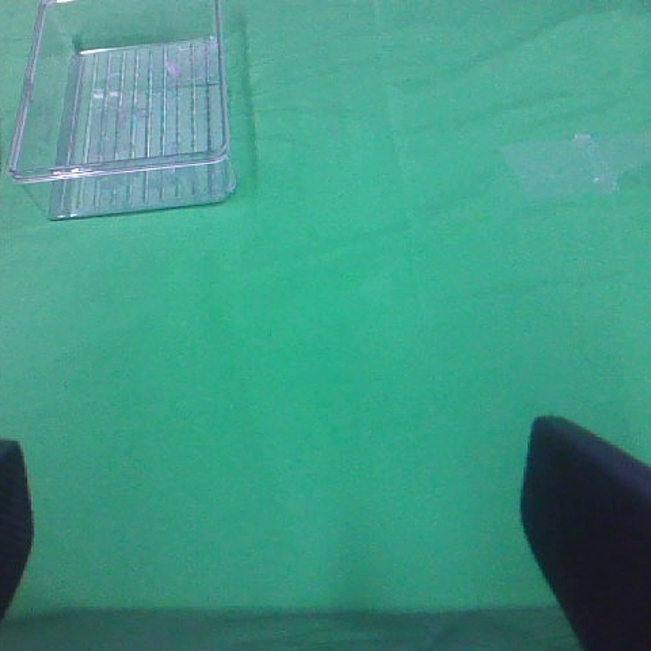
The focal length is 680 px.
What's the remaining forward stroke to the green cloth at 270,393? Answer: Approximately 0.217 m.
The green cloth at 270,393 sideways from the fingers: how far? Answer: 0.008 m right to line up with the green cloth at 270,393.
